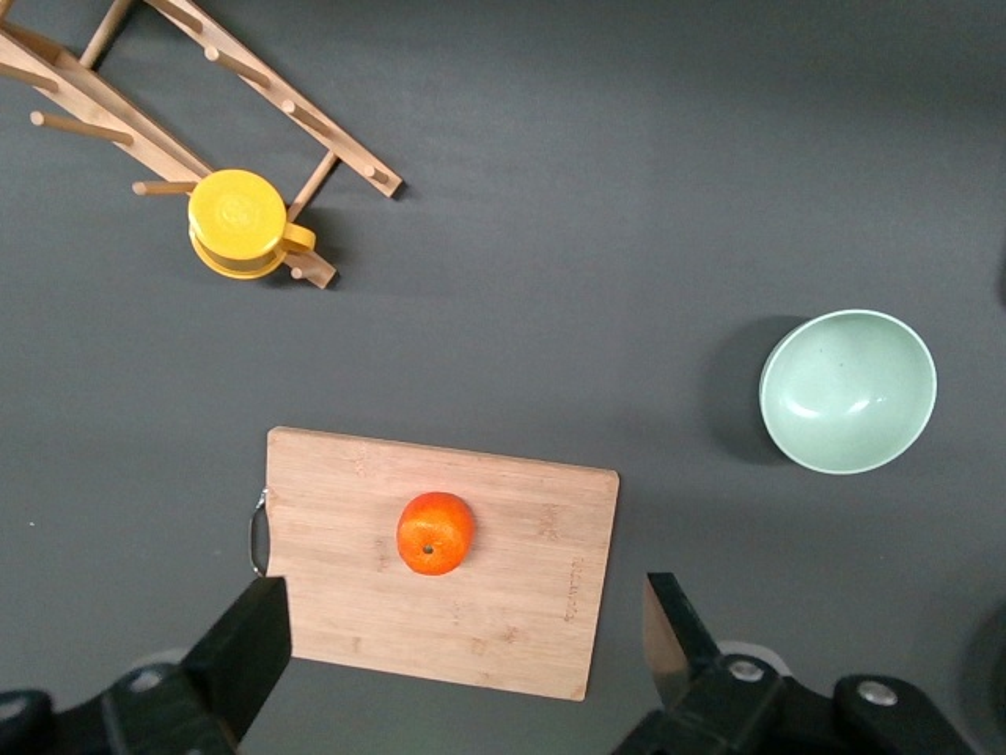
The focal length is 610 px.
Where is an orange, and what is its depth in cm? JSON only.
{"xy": [437, 522], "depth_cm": 52.1}
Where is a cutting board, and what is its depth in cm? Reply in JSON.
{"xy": [508, 622], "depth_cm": 58.6}
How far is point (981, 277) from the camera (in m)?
0.504
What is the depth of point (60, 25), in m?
0.527
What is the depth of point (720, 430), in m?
0.546
